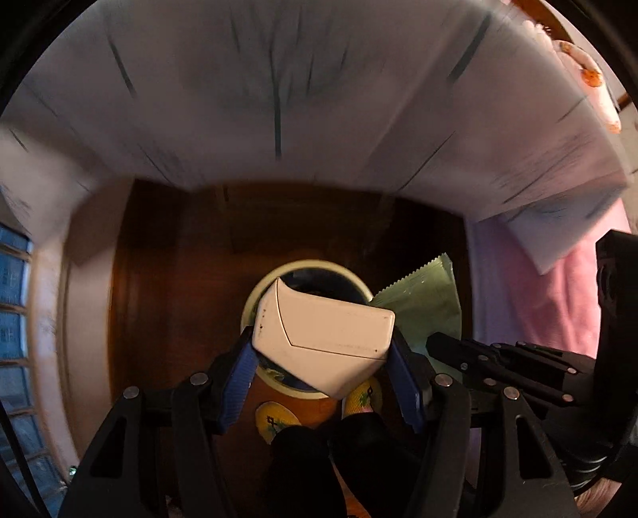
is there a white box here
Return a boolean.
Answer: true
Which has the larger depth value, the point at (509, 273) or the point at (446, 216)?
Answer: the point at (446, 216)
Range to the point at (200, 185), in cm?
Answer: 19.0 cm
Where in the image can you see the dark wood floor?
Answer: (167, 279)
